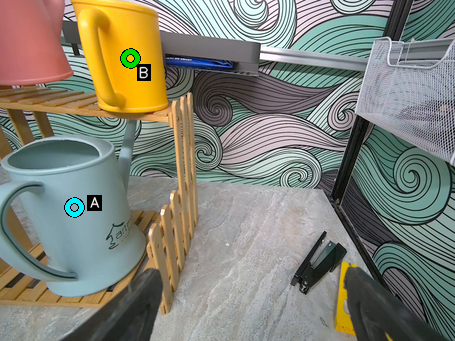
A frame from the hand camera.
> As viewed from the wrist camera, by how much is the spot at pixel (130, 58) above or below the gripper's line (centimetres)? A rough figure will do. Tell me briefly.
A correction of 10 cm up.
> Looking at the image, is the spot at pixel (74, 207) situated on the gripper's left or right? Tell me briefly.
Should be left.
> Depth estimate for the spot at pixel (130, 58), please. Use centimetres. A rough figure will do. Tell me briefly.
Close to 24 cm.
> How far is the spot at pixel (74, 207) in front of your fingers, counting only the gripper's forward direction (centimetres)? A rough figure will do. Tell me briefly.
Approximately 14 cm.
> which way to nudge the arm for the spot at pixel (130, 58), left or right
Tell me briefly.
That's left.
